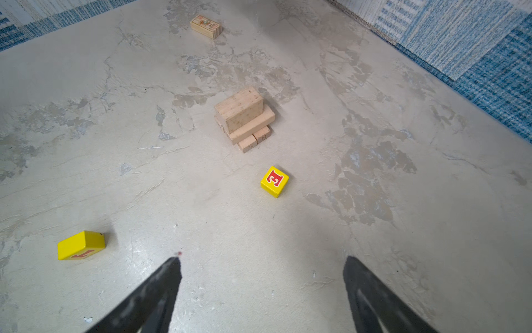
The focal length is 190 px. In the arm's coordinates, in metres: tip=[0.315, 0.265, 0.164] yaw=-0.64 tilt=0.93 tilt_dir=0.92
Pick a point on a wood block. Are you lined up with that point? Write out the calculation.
Wood block: pixel (241, 108)
Going straight down, the gripper lands at: (259, 266)
Gap right in the picture ~ -0.025 m
Gap up in the picture ~ 0.174 m
Picture right, in the arm's axes = (cos(yaw), sin(yaw)) = (cos(-0.64), sin(-0.64)) = (0.802, -0.597)
Picture up, in the arm's axes = (-sin(yaw), cos(yaw)) = (0.597, 0.802)
Move = gap right * picture right + gap up * picture up = -0.025 * (0.802, -0.597) + 0.174 * (0.597, 0.802) = (0.084, 0.154) m
Goal = tip + move = (0.315, 0.265) + (0.084, 0.154) = (0.399, 0.419) m
Length of the move = sqrt(0.084**2 + 0.154**2) = 0.175 m
Lined up (within 0.02 m)? 0.175 >= 0.02, so no
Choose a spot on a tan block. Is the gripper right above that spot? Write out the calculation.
Tan block: pixel (248, 142)
Going straight down, the gripper lands at: (259, 266)
Gap right in the picture ~ -0.016 m
Gap up in the picture ~ 0.152 m
Picture right, in the arm's axes = (cos(yaw), sin(yaw)) = (cos(-0.64), sin(-0.64)) = (0.802, -0.597)
Picture up, in the arm's axes = (-sin(yaw), cos(yaw)) = (0.597, 0.802)
Move = gap right * picture right + gap up * picture up = -0.016 * (0.802, -0.597) + 0.152 * (0.597, 0.802) = (0.078, 0.131) m
Goal = tip + move = (0.315, 0.265) + (0.078, 0.131) = (0.393, 0.396) m
Length of the move = sqrt(0.078**2 + 0.131**2) = 0.152 m
Lined up (within 0.02 m)? 0.152 >= 0.02, so no
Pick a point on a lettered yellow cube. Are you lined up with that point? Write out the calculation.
Lettered yellow cube: pixel (86, 243)
Going straight down, the gripper lands at: (259, 266)
Gap right in the picture ~ -0.195 m
Gap up in the picture ~ 0.023 m
Picture right, in the arm's axes = (cos(yaw), sin(yaw)) = (cos(-0.64), sin(-0.64)) = (0.802, -0.597)
Picture up, in the arm's axes = (-sin(yaw), cos(yaw)) = (0.597, 0.802)
Move = gap right * picture right + gap up * picture up = -0.195 * (0.802, -0.597) + 0.023 * (0.597, 0.802) = (-0.143, 0.135) m
Goal = tip + move = (0.315, 0.265) + (-0.143, 0.135) = (0.172, 0.400) m
Length of the move = sqrt((-0.143)**2 + 0.135**2) = 0.197 m
Lined up (within 0.02 m)? 0.197 >= 0.02, so no
